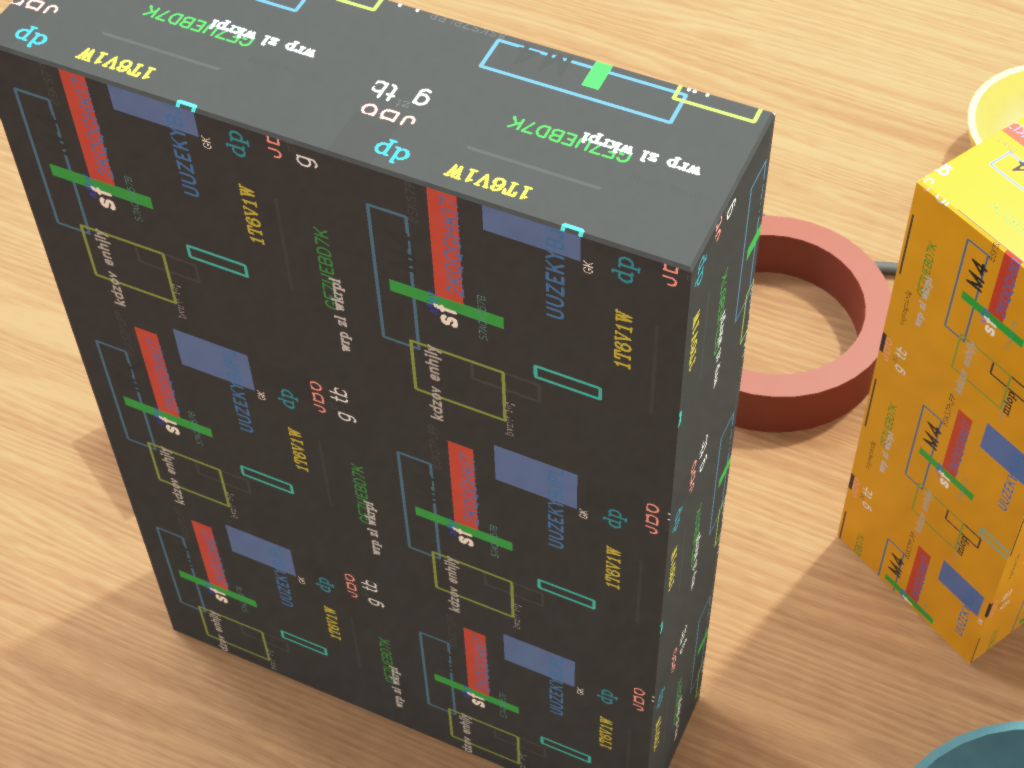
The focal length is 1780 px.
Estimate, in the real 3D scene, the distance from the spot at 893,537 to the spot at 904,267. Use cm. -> My estimate is 13.2 centimeters.
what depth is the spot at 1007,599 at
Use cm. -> 63.4 centimeters or so.
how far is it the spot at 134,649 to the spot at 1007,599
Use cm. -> Just about 32.2 centimeters.
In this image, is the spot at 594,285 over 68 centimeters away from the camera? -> nope
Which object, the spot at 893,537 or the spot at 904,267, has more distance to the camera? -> It would be the spot at 893,537.
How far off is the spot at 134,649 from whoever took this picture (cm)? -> Looks like 67.0 centimeters.
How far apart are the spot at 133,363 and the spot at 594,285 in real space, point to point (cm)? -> Straight line: 18.1 centimeters.
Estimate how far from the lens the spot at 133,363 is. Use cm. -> Depth: 53.3 centimeters.
